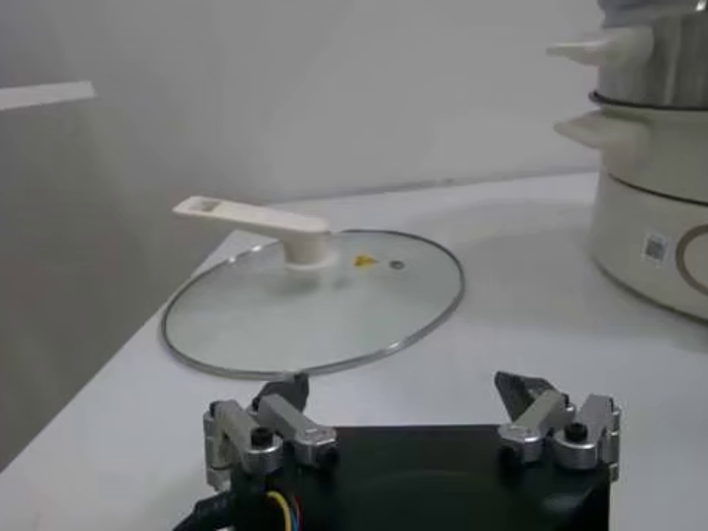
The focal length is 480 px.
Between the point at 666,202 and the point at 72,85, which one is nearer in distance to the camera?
the point at 666,202

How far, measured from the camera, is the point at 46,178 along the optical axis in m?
0.838

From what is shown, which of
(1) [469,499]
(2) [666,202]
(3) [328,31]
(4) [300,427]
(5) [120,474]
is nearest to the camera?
(1) [469,499]

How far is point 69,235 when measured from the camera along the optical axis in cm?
88.2

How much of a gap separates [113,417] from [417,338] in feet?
0.739

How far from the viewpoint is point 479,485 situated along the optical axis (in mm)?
140

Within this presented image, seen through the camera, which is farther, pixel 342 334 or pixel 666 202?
pixel 342 334

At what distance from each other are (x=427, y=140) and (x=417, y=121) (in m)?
0.033

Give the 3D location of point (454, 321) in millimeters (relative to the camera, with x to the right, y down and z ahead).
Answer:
(83, 46, 387)

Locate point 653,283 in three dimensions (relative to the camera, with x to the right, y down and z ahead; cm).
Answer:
(22.1, 1.3, 33.8)

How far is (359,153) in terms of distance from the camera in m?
0.762

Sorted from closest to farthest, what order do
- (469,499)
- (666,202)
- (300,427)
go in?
1. (469,499)
2. (300,427)
3. (666,202)

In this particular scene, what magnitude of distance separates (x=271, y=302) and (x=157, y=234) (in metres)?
0.497

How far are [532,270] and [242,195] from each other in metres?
0.527

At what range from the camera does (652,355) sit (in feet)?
1.019

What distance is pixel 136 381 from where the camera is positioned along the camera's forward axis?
0.370 metres

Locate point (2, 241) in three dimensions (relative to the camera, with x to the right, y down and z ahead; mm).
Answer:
(-648, -44, 901)

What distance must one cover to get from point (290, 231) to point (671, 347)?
31.8 cm

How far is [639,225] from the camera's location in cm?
34.0

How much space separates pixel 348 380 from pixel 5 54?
0.792m

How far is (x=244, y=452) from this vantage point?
156mm

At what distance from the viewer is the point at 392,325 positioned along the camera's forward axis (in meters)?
0.384

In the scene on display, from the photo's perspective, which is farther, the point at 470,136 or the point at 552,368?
the point at 470,136
